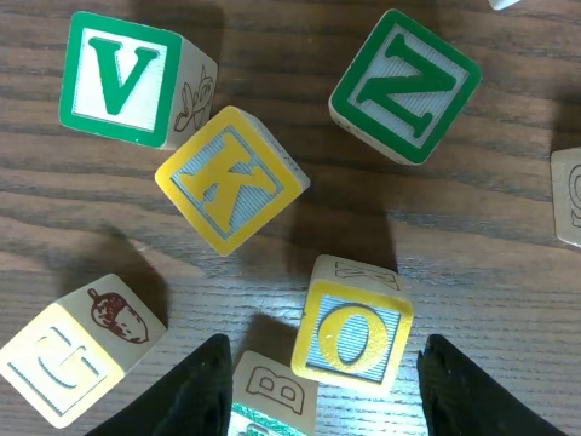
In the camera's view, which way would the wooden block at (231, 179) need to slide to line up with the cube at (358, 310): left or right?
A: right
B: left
A
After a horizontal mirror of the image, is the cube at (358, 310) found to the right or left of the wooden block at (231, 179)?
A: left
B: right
A
